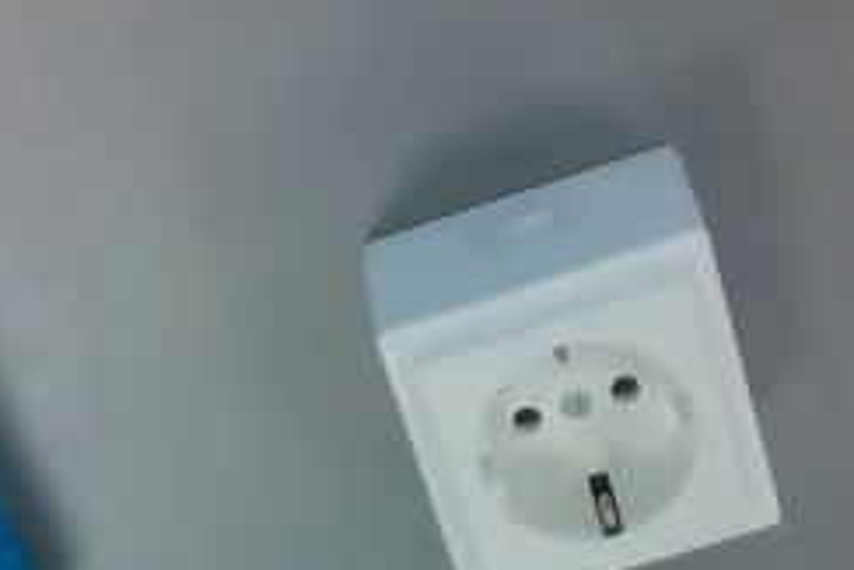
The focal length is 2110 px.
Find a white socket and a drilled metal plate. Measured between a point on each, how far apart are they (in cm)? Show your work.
White socket: pixel (551, 319), depth ≈ 36.9 cm
Drilled metal plate: pixel (138, 29), depth ≈ 39.1 cm
Offset in the image plane ≈ 9.3 cm
Depth offset = 39.1 - 36.9 = 2.2 cm
Total distance = √(offset in the image plane² + depth offset²) = √(9.3² + 2.2²) = 9.6 cm
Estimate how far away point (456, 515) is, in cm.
38.6
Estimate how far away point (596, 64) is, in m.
0.40
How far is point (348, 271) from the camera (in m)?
0.41
